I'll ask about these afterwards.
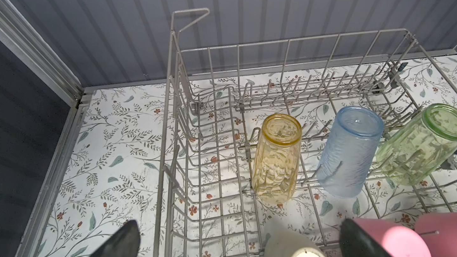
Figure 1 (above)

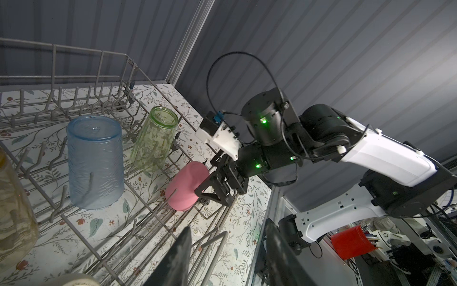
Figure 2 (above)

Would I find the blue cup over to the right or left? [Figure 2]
Left.
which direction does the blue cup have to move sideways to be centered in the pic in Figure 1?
Left.
